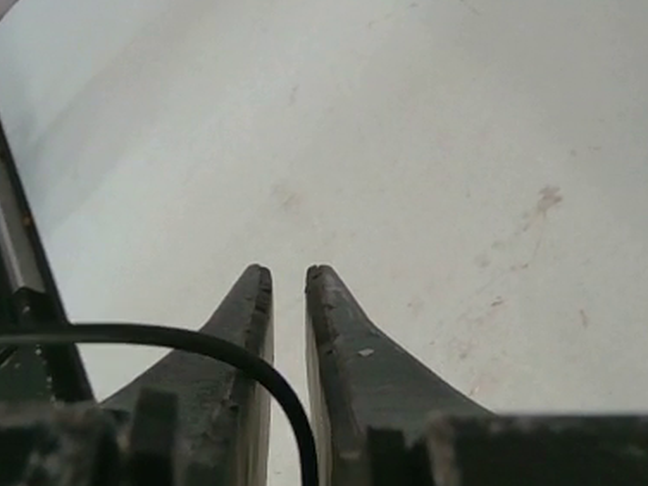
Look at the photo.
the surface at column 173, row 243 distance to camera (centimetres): 45
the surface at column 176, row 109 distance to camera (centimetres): 49
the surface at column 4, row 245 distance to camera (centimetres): 53
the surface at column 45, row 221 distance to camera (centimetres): 53
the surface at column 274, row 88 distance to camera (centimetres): 45
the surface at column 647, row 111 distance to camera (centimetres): 33
